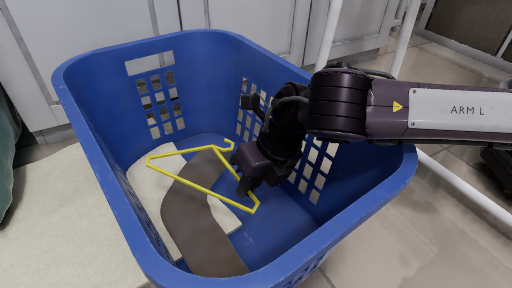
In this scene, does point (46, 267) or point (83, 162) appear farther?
point (83, 162)

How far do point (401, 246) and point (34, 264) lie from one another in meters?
0.69

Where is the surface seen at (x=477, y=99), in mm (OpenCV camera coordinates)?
(243, -49, 327)

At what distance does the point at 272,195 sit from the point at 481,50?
117.7cm

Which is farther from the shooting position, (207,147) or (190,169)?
(190,169)

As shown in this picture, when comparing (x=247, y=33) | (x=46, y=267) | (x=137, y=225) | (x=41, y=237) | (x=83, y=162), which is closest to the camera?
(x=137, y=225)

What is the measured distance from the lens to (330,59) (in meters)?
1.08

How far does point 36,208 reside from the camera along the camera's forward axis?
24.50 inches

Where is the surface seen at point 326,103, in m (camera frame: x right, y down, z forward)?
(0.077, -0.044, 0.325)

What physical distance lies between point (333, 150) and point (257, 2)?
0.45 meters

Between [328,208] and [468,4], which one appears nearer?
[328,208]

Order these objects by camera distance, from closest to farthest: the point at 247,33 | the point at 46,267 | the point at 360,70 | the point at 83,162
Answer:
1. the point at 360,70
2. the point at 46,267
3. the point at 83,162
4. the point at 247,33

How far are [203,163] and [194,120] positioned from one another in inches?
5.47

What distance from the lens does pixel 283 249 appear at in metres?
0.57

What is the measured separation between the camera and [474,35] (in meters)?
1.25

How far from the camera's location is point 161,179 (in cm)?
68.9

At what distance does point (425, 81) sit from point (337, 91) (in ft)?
3.19

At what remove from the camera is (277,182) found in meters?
0.47

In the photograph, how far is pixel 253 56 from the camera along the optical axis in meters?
0.64

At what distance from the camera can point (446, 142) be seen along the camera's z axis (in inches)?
14.30

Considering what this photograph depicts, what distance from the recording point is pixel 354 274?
543 millimetres

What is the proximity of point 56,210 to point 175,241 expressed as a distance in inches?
10.64

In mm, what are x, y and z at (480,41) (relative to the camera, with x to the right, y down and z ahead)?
(928, -424, 1232)
